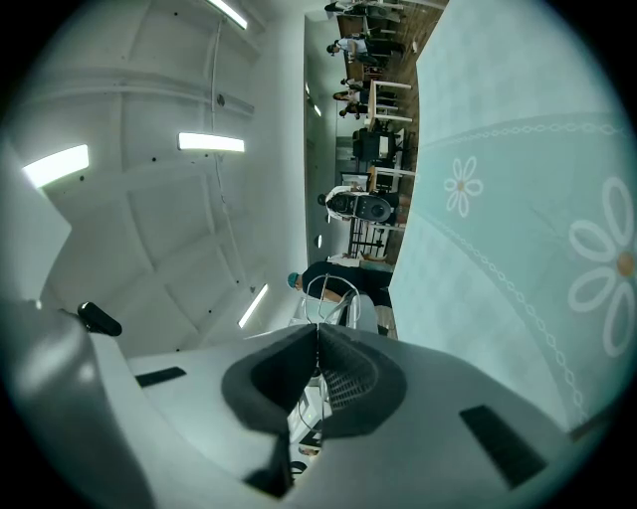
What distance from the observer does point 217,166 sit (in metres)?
1.88

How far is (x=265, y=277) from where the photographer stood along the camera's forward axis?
4531mm

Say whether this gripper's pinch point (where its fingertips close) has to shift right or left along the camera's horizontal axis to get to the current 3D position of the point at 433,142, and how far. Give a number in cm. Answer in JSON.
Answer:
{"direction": "right", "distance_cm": 41.1}

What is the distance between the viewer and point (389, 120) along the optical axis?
9.650 ft

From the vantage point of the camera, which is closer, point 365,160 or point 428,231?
point 428,231

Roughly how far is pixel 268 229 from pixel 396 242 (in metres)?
3.10

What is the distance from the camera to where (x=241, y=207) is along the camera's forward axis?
3.28 meters

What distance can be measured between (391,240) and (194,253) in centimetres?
397.9

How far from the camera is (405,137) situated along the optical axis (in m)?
2.07

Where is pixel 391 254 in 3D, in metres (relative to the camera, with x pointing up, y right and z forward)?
(-0.050, 1.565, 2.996)

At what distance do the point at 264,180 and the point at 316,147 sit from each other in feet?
11.38

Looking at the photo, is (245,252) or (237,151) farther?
(245,252)

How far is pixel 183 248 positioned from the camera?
81.30 inches

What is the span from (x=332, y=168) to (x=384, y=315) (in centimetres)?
557.8

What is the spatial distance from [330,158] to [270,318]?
618.9 centimetres

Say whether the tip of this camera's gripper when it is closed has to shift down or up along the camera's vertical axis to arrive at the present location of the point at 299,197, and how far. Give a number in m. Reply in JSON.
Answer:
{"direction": "up", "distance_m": 1.338}

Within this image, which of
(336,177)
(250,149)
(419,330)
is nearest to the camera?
(419,330)

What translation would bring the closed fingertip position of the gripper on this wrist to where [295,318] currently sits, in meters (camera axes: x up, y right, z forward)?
(-1.802, -0.627, 3.885)

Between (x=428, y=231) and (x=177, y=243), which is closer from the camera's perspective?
(x=428, y=231)

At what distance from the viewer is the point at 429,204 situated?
0.45 m

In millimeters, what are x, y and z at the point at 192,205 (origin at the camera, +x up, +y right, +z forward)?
(826, -2175, 2109)

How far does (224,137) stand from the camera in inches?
62.22

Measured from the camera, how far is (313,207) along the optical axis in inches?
204.92

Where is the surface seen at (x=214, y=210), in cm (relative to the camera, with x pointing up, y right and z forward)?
(84.6, -205.6, 259.8)

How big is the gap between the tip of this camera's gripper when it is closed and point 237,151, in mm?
2720

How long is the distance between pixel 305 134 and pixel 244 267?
347.6 cm

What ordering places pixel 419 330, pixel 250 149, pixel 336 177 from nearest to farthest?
1. pixel 419 330
2. pixel 250 149
3. pixel 336 177
